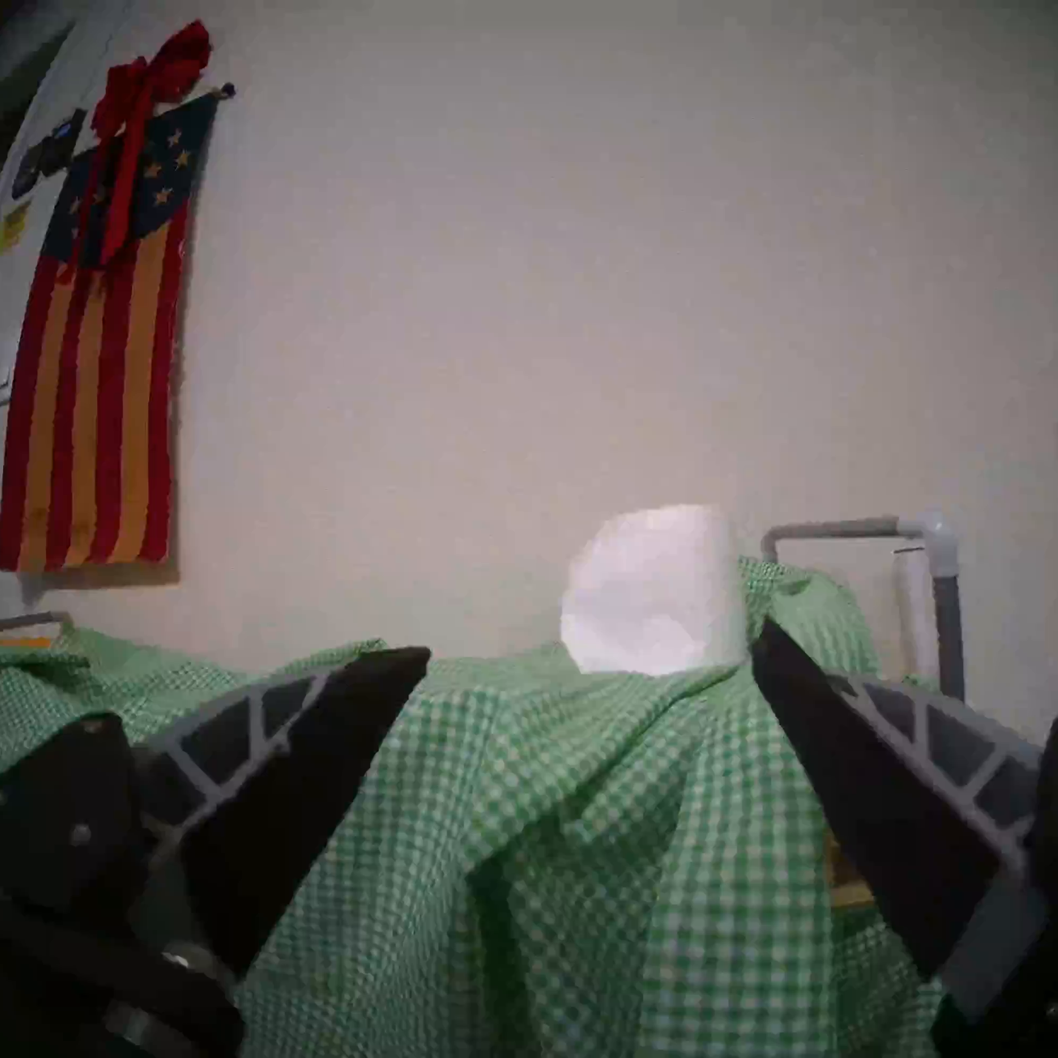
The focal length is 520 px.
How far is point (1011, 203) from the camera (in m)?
0.584
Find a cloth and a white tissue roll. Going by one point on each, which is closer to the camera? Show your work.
Cloth: at (87, 435), depth: about 59.3 cm
White tissue roll: at (656, 593), depth: about 30.5 cm
Compare the depths: 30.5 < 59.3
Closer: white tissue roll
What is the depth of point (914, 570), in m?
0.511
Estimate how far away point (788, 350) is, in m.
0.577
